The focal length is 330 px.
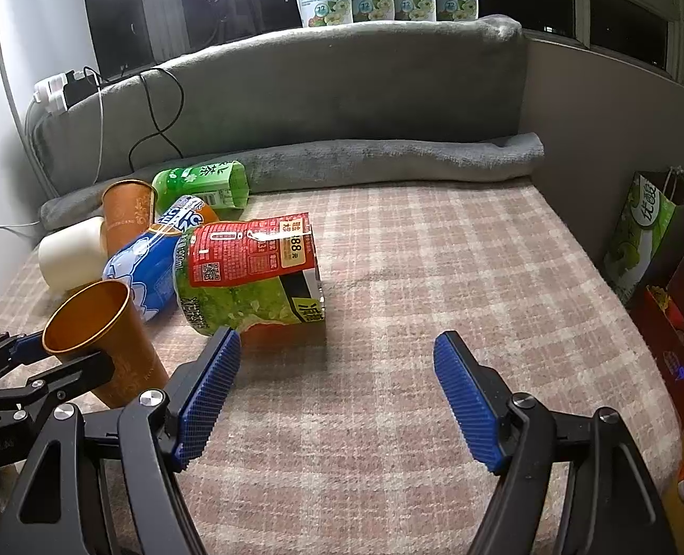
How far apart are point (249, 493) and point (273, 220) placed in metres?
0.18

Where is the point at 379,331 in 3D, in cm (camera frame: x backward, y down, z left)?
(-23.4, 3.9, -2.7)

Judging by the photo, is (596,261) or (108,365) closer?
(108,365)

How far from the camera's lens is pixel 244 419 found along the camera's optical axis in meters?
0.19

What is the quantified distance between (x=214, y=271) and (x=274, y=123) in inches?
10.88

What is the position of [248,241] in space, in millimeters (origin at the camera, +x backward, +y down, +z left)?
(-201, -22, 59)

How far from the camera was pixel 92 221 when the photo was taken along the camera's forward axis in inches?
11.26

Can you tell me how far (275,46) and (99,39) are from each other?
0.80 meters

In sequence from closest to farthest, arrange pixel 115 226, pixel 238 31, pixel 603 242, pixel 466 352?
pixel 466 352 → pixel 115 226 → pixel 603 242 → pixel 238 31

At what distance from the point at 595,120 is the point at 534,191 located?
0.668ft

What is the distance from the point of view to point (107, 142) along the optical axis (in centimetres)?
38.8

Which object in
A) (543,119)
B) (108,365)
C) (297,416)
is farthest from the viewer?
(543,119)

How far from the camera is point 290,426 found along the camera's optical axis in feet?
0.61

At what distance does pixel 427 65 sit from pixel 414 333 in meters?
0.32

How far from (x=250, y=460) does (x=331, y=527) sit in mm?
64

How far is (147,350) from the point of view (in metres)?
0.17

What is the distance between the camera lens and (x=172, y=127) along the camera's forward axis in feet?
1.25

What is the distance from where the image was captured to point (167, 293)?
0.26 m

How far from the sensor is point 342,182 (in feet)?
1.28

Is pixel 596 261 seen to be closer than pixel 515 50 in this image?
No

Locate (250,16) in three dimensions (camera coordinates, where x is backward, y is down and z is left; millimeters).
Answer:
(-848, -925, 323)

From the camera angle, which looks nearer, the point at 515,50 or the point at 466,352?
the point at 466,352

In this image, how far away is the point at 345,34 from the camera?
0.30 metres
